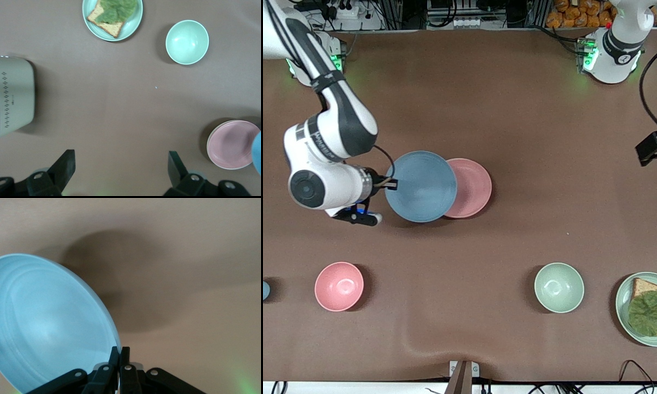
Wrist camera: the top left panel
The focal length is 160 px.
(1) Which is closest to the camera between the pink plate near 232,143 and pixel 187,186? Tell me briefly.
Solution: Looks like pixel 187,186.
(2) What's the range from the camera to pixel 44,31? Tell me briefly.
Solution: 562 mm or so.
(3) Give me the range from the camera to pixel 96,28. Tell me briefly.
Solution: 547 mm or so.
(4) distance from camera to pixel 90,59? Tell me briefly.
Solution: Maybe 573 mm.
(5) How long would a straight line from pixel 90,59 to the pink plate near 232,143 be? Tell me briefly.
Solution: Close to 612 mm.
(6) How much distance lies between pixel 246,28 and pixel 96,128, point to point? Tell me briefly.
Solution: About 642 mm.
